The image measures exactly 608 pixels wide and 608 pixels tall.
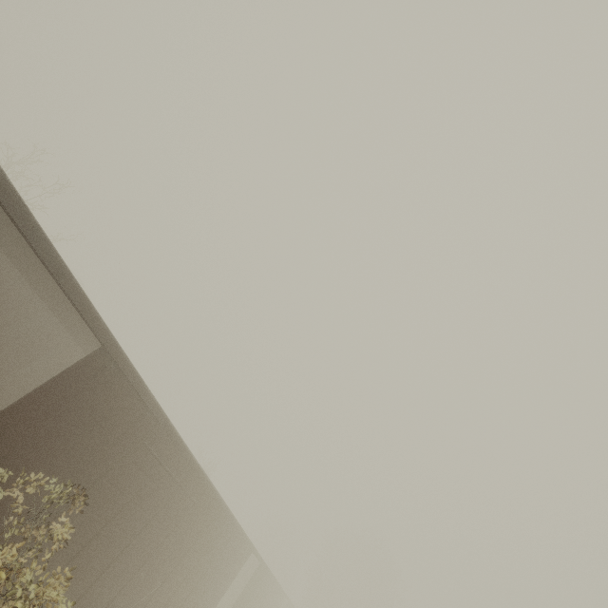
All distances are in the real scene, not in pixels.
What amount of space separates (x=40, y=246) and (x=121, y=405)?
10.6 feet

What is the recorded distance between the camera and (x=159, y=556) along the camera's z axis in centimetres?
851

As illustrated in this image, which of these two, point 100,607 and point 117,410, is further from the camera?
point 100,607

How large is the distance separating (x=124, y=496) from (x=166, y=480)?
1092 mm

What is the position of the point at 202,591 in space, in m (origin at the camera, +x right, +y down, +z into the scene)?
(-3.92, 11.13, 11.77)

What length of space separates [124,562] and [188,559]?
3285mm

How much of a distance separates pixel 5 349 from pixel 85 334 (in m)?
1.45

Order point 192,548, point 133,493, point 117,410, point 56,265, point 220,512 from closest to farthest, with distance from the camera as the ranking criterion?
point 56,265, point 117,410, point 133,493, point 192,548, point 220,512

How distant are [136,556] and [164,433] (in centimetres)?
365

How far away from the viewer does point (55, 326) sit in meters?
7.35

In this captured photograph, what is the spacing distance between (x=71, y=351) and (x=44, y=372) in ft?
2.33

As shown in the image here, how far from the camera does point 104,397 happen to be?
5348 millimetres

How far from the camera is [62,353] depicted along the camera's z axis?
7.70 m

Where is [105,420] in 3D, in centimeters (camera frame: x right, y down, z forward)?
(-360, 212, 553)

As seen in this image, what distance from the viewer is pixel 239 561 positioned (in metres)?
13.9

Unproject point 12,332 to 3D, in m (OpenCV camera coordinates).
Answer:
(-6.42, 0.62, 6.70)

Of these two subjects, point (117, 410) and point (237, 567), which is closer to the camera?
point (117, 410)

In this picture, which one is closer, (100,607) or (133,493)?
(133,493)

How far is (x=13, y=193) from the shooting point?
3377 mm

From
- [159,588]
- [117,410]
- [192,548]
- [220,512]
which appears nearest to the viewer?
[117,410]
